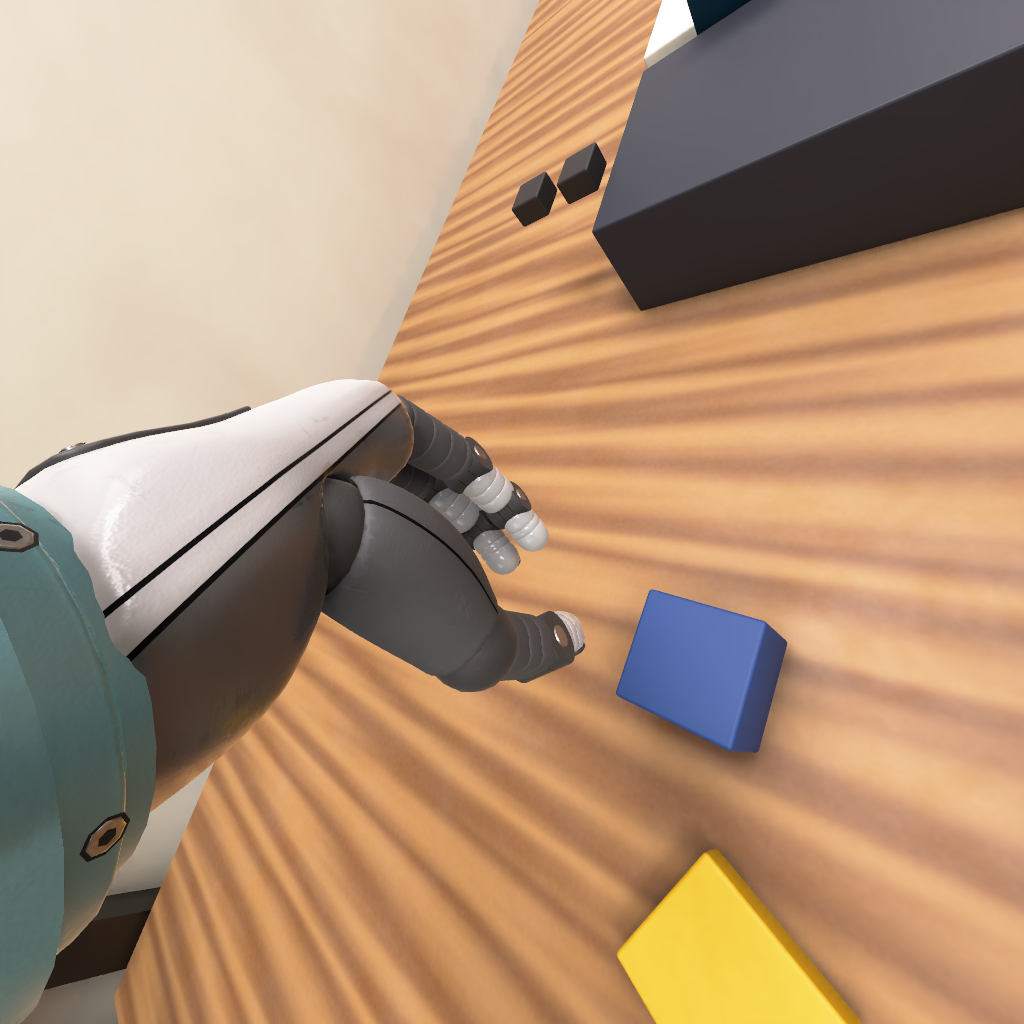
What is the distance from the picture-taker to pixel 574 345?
1.478 feet

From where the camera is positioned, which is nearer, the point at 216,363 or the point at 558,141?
the point at 216,363

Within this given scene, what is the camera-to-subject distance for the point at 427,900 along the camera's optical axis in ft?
1.046

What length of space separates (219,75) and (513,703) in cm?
83.8

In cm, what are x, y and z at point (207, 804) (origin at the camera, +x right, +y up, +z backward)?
(-36.6, -35.2, -54.9)

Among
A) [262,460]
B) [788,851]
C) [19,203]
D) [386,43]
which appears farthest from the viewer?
[386,43]

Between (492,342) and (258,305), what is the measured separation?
0.351 metres

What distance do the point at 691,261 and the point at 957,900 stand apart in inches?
15.05

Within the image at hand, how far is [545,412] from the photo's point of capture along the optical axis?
439 mm

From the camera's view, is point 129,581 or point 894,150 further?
point 894,150

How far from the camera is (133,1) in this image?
20.68 inches

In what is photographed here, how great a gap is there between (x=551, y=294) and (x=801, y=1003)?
0.551 metres

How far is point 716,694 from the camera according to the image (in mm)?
212

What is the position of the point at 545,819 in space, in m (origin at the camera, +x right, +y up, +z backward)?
(0.021, -0.195, -0.289)

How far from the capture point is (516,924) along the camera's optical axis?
0.905 feet

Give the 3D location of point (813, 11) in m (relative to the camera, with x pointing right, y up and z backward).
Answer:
(0.190, 0.316, -0.288)

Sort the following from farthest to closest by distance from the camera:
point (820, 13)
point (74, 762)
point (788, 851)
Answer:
1. point (820, 13)
2. point (788, 851)
3. point (74, 762)

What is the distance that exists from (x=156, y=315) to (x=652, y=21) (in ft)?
2.444

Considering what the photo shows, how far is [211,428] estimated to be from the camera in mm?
76

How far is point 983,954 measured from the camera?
0.555 feet

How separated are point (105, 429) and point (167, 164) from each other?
1.090 feet

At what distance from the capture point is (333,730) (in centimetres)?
45.4

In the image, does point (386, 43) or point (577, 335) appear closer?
point (577, 335)
